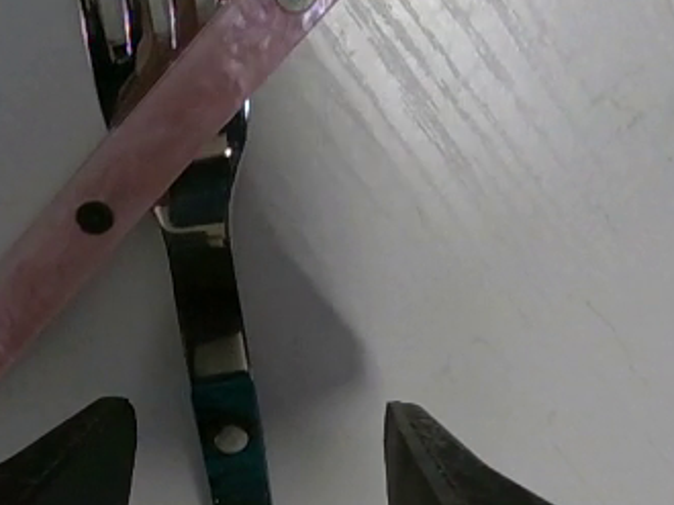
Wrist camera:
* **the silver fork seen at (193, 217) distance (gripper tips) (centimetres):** 3.9
